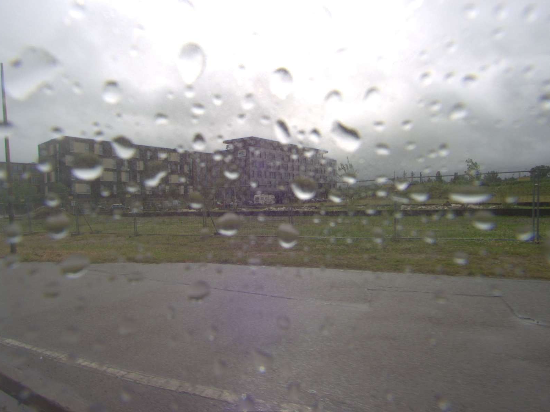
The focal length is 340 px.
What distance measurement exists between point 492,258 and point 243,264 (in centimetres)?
524

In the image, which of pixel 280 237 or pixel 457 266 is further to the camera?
pixel 280 237

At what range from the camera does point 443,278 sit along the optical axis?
224 inches

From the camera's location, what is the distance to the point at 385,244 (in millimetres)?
9998

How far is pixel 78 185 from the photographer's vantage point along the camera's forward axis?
74034 mm

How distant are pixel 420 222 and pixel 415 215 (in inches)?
272

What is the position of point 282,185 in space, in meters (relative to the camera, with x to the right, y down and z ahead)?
(0.25, -0.69, 12.18)

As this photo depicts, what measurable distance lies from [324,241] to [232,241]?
10.4ft

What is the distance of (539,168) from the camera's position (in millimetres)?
9379

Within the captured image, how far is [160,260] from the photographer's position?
8.09 m

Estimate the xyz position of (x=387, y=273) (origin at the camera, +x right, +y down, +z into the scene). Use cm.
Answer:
(200, 117, 615)

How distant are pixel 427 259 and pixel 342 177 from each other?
3114cm

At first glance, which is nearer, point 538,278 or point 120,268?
point 538,278

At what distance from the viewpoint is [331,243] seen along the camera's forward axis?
1079 cm

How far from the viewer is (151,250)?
9355mm

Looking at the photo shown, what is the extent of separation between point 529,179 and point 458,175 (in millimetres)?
1694

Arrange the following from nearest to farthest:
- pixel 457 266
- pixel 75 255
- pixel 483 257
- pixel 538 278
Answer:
pixel 538 278
pixel 457 266
pixel 483 257
pixel 75 255

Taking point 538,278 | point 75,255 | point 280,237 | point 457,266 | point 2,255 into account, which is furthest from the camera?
point 280,237

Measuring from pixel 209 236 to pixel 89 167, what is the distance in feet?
247

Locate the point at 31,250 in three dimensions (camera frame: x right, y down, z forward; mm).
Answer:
(-7906, 1390, 10469)

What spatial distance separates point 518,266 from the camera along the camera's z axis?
632cm

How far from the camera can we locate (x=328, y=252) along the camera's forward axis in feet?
28.5

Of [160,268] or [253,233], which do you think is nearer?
[160,268]
